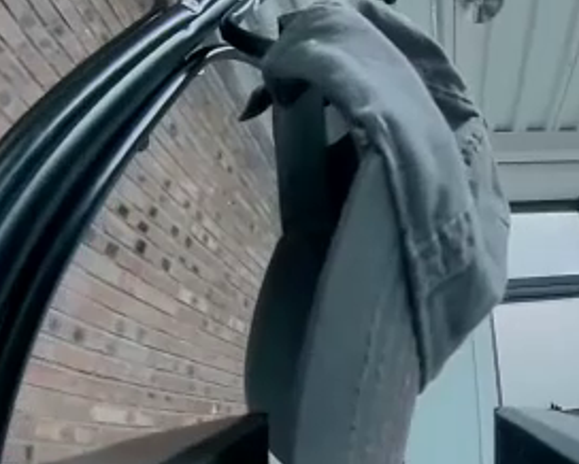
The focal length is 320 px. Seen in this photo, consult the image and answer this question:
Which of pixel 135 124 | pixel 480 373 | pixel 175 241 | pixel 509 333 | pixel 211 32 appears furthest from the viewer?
pixel 509 333

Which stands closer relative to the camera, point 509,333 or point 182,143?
point 182,143

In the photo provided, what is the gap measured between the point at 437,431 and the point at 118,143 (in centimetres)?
162.8

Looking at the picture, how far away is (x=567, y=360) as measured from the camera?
4.431 ft

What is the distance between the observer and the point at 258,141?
5.582 feet

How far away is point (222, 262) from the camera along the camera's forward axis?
4.454ft

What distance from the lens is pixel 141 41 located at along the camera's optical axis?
161 mm

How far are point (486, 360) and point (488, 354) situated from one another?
0.116 ft

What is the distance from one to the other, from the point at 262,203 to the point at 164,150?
69.1cm

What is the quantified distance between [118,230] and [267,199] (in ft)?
3.114

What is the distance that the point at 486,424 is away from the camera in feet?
3.737

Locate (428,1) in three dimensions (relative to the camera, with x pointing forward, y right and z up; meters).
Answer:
(1.343, 0.616, 1.190)

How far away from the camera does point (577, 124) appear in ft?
5.253

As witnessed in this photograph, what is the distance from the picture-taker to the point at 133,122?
16.5 cm

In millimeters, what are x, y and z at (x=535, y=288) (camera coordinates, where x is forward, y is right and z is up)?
(1616, 1541, -344)

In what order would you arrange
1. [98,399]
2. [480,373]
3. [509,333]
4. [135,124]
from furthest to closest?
[509,333]
[480,373]
[98,399]
[135,124]

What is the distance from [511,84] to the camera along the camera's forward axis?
1.557 meters

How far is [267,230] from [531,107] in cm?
183.4

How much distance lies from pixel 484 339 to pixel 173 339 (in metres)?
1.396

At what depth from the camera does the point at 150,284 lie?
0.998 metres

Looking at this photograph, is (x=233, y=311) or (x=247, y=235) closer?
(x=233, y=311)

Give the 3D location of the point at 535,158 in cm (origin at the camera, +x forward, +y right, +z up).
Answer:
(173.0, 161.0, 55.0)

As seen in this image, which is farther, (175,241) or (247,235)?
(247,235)
